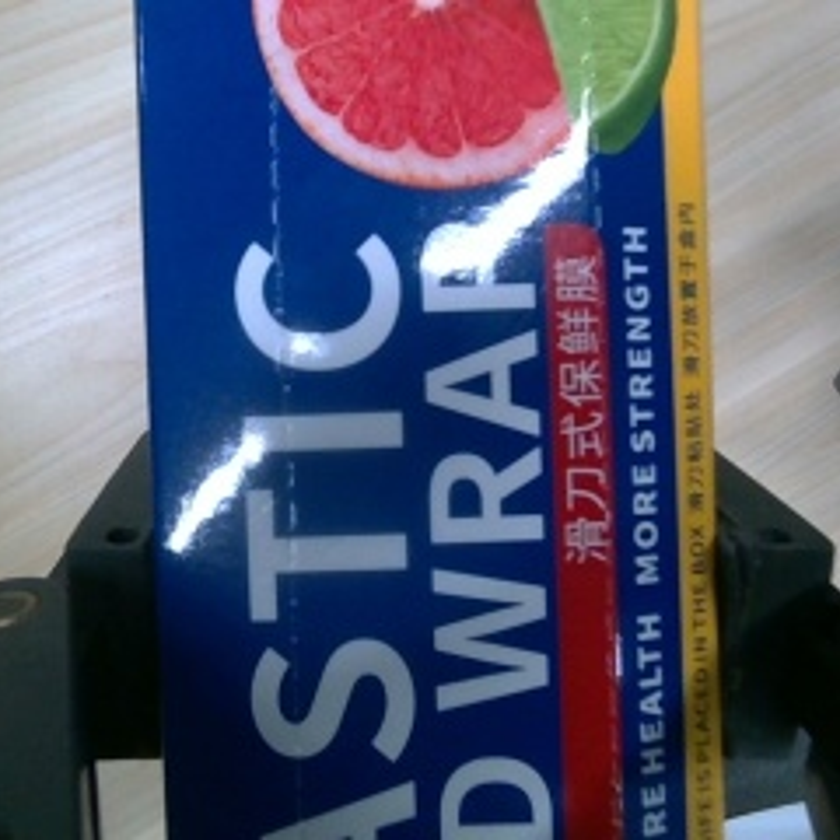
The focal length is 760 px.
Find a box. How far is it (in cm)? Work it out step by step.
Pixel: (418, 526)
Edges: (153, 429), (712, 409)
Apparent size = √((712 − 153)² + (429 − 409)²) = 559 px
Real size ≈ 5.2 cm
Distance from the camera = focal length × real size ÷ apparent size = 760 × 5.2 ÷ 559 = 7.1 cm
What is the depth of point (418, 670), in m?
0.07
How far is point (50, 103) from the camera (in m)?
0.27
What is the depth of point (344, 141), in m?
0.07
